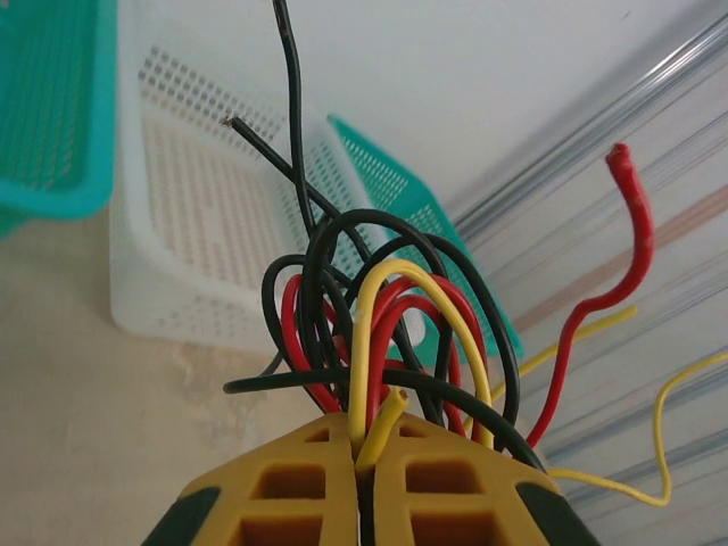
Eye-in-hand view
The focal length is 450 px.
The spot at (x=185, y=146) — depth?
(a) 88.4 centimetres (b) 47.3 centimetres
b
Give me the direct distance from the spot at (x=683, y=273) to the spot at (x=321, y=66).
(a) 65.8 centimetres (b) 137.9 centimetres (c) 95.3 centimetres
a
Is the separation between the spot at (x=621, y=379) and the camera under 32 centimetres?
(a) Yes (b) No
b
